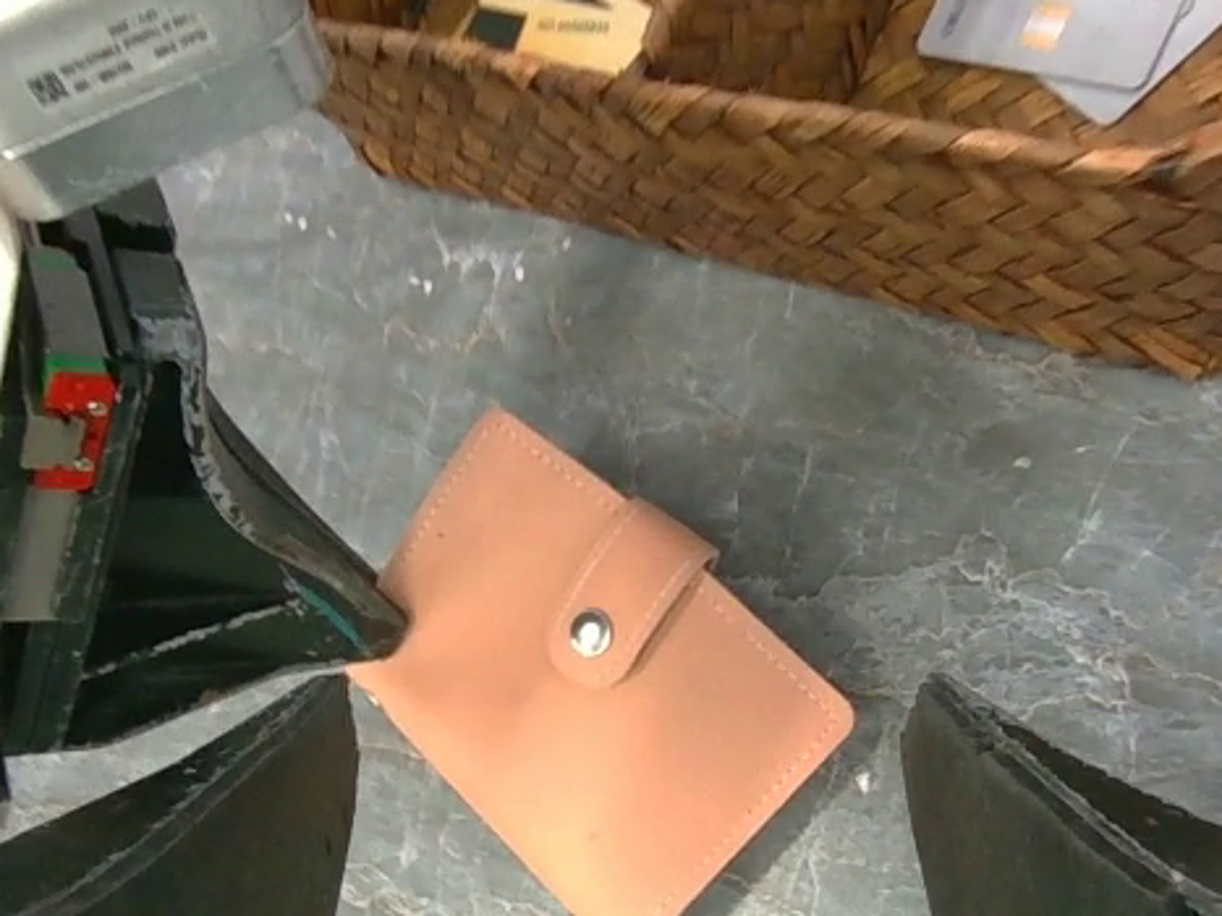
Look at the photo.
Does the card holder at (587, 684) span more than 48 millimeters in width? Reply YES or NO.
YES
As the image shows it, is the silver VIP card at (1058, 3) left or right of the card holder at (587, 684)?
right
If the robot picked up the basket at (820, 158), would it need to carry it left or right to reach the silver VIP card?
right
